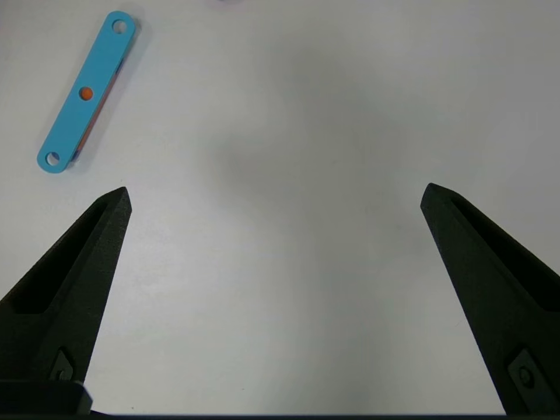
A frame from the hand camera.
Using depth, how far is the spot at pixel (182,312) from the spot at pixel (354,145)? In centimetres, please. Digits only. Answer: 18.2
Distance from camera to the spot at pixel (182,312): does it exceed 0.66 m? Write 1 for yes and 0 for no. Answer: 0
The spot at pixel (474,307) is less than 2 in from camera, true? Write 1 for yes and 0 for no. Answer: 0
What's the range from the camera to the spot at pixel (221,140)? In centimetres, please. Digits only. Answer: 27.7
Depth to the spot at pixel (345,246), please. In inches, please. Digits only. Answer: 11.8
